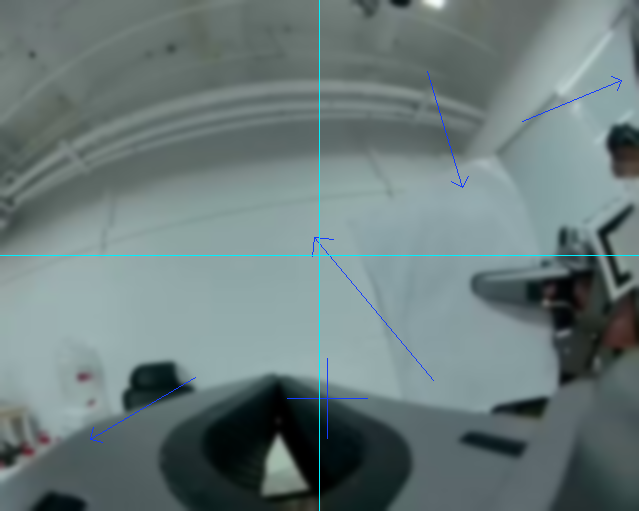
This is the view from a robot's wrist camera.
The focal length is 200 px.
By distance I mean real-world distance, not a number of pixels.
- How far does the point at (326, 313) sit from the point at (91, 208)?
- 2.37 meters
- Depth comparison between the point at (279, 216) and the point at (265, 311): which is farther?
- the point at (279, 216)
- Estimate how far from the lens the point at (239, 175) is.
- 1.60 meters
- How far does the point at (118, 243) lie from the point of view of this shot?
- 1.18 meters
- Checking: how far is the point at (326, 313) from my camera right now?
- 1.36 meters
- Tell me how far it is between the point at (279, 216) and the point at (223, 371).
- 1.17 meters
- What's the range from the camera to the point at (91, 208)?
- 1.22 meters
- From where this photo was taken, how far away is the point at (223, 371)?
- 1.08 meters
